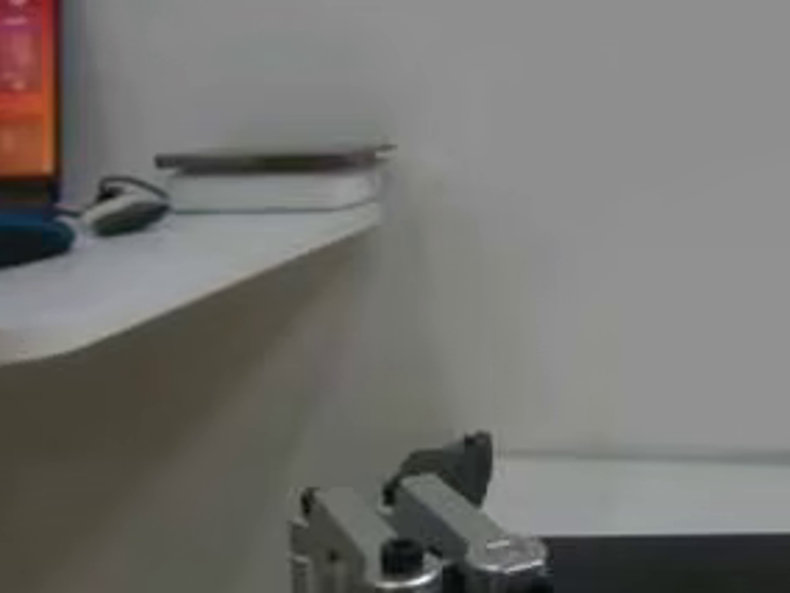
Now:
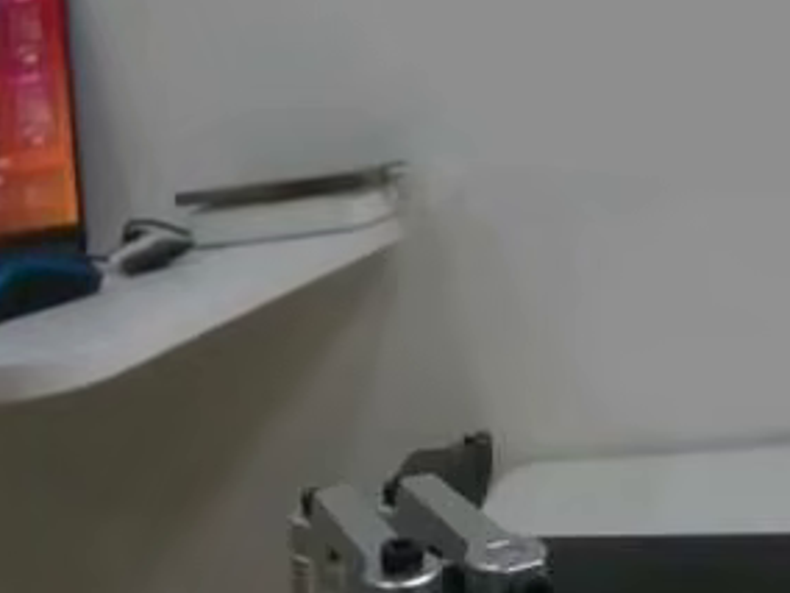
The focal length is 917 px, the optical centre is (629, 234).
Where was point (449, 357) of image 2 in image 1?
[418, 344]
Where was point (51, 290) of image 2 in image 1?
[21, 248]
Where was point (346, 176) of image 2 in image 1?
[331, 156]
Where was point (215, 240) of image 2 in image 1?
[194, 206]
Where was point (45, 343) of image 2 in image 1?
[12, 308]
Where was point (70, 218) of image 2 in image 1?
[46, 168]
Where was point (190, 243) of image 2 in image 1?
[168, 207]
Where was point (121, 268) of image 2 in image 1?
[94, 227]
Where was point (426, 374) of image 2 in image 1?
[394, 358]
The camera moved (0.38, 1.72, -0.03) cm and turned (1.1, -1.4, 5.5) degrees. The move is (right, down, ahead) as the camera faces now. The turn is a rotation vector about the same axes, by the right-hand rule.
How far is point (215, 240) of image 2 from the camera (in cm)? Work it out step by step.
In image 1: (194, 206)
Lens distortion: small
With the camera's turn undone = (194, 206) rotated by (-1.1, 1.4, -5.5) degrees = (221, 264)
Disparity in y = 264 − 240 = 24 px
Pixels from centre = 264 − 234 = 30 px
Depth = (focal length × move down − pixels from centre × move ahead) ÷ disparity = (917 × 1.72 − 30 × (-0.03)) ÷ 24 = (1577.24 − (-0.9)) ÷ 24 = 1578.14 ÷ 24 = 65.8 cm
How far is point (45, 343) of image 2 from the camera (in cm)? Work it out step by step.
In image 1: (12, 308)
Lens distortion: small
With the camera's turn undone = (12, 308) rotated by (-1.1, 1.4, -5.5) degrees = (53, 381)
Disparity in y = 381 − 343 = 38 px
Pixels from centre = 381 − 234 = 147 px
Depth = (focal length × move down − pixels from centre × move ahead) ÷ disparity = (917 × 1.72 − 147 × (-0.03)) ÷ 38 = (1577.24 − (-4.41)) ÷ 38 = 1581.65 ÷ 38 = 41.6 cm
